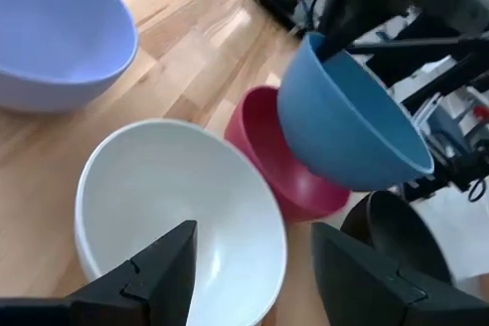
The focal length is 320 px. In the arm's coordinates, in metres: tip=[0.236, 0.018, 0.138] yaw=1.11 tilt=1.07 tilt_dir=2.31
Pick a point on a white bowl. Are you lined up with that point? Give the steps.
White bowl: pixel (166, 175)
Spot straight below the gripper: (115, 321)
Gap right in the picture: about 0.009 m
Gap up in the picture: about 0.107 m
Picture right, in the arm's axes = (cos(yaw), sin(yaw)) = (cos(1.11), sin(1.11)) = (0.445, 0.896)
Picture up, in the arm's axes = (-sin(yaw), cos(yaw)) = (-0.896, 0.445)
Move = gap right * picture right + gap up * picture up = 0.009 * (0.445, 0.896) + 0.107 * (-0.896, 0.445) = (-0.092, 0.056) m
Target = tip + move = (0.236, 0.018) + (-0.092, 0.056) = (0.144, 0.074) m
Length of the move = sqrt((-0.092)^2 + 0.056^2) = 0.108 m
Lined up (within 0.02 m)? 0.108 >= 0.02, so no
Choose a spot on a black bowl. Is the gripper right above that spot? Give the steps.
Black bowl: pixel (383, 223)
Spot straight below the gripper: (115, 321)
Gap right in the picture: about 0.302 m
Gap up in the picture: about 0.147 m
Picture right, in the arm's axes = (cos(yaw), sin(yaw)) = (cos(1.11), sin(1.11)) = (0.445, 0.896)
Picture up, in the arm's axes = (-sin(yaw), cos(yaw)) = (-0.896, 0.445)
Move = gap right * picture right + gap up * picture up = 0.302 * (0.445, 0.896) + 0.147 * (-0.896, 0.445) = (0.003, 0.336) m
Target = tip + move = (0.236, 0.018) + (0.003, 0.336) = (0.239, 0.354) m
Length of the move = sqrt(0.003^2 + 0.336^2) = 0.336 m
Lined up (within 0.02 m)? 0.336 >= 0.02, so no
